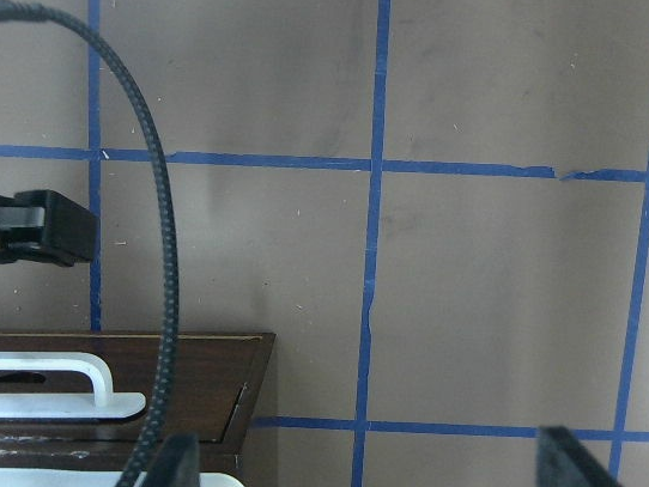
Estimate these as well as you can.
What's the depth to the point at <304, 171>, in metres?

0.480 m

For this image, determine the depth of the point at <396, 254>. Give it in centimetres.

49.1 cm

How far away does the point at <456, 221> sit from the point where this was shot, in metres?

0.486 m

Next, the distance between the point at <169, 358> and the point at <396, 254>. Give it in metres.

0.229 m

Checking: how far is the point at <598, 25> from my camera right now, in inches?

18.2 in

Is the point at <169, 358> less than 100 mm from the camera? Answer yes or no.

no

